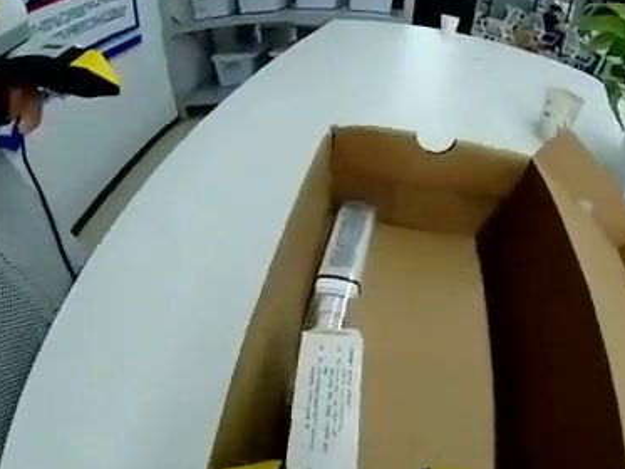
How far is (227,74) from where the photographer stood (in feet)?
7.601

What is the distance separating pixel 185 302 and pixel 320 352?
0.160 m

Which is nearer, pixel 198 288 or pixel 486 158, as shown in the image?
pixel 486 158

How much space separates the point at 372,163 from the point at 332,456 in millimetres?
209

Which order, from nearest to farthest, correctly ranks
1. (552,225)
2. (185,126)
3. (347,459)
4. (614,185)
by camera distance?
(347,459) → (552,225) → (614,185) → (185,126)

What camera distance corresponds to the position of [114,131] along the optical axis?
5.627 ft

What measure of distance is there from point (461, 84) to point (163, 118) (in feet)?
6.720

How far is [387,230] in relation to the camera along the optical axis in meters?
0.292

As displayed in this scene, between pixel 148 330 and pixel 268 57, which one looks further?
pixel 268 57

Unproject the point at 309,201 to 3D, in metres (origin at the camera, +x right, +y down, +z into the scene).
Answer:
(-0.002, -0.019, 0.209)

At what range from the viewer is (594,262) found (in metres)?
0.162

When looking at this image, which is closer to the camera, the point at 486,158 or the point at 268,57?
the point at 486,158

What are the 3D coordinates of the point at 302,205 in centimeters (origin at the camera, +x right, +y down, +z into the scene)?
(-0.6, -1.6, 19.4)

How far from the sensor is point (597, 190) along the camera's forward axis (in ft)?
0.741

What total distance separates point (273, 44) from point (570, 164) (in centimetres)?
261.1

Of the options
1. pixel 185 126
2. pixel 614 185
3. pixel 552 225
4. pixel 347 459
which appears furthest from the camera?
pixel 185 126

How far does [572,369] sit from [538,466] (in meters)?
0.056

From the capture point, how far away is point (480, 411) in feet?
0.577

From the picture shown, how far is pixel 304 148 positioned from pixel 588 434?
0.378 meters

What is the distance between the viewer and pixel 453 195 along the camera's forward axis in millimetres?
263

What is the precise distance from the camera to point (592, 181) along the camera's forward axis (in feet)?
0.732

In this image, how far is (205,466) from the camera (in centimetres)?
16.2

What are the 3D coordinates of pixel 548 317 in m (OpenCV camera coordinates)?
(0.134, 0.042, 0.164)
